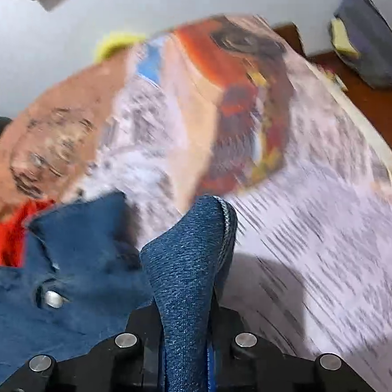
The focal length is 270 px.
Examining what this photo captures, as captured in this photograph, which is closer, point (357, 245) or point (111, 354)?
point (111, 354)

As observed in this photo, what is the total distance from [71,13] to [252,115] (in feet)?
3.861

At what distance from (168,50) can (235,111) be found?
8.67 inches

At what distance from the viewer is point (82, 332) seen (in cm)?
21.5

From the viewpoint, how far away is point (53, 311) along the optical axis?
0.792 ft

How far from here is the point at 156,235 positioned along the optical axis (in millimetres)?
257

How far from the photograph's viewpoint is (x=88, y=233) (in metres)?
0.249

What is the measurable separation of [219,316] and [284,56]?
48.5cm

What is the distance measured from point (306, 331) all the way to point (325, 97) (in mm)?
308

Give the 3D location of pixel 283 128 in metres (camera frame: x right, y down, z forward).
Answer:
(0.110, -0.085, 0.326)

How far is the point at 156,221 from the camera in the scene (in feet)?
0.891

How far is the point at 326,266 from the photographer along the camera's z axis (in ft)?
0.583

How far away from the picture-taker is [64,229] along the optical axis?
10.24 inches

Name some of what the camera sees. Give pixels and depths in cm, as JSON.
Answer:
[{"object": "printed bedspread", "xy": [321, 246], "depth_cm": 19.1}]

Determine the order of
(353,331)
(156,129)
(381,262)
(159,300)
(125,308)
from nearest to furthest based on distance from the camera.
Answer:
(159,300) < (353,331) < (381,262) < (125,308) < (156,129)

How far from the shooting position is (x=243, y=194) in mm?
259

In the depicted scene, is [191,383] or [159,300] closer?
[191,383]

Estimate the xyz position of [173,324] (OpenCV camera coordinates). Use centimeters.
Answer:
(-0.7, 4.2, 8.2)
